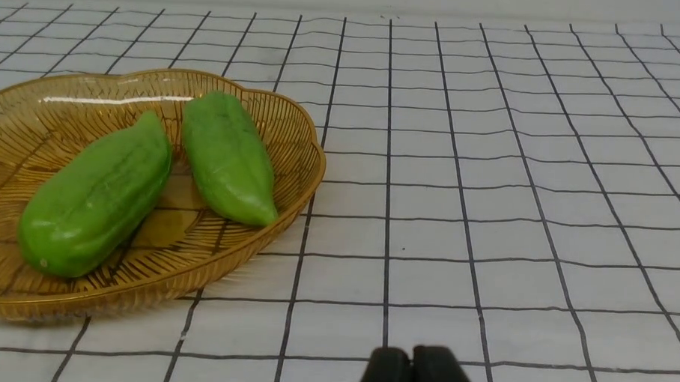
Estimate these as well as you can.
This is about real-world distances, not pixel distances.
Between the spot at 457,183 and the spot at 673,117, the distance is 22.0 centimetres.
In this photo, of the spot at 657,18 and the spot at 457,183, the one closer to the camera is the spot at 457,183.
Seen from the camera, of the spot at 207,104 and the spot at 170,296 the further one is the spot at 207,104.
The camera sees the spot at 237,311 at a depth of 34.3 centimetres.
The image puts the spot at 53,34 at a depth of 67.7 centimetres.
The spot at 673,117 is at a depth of 54.0 centimetres.
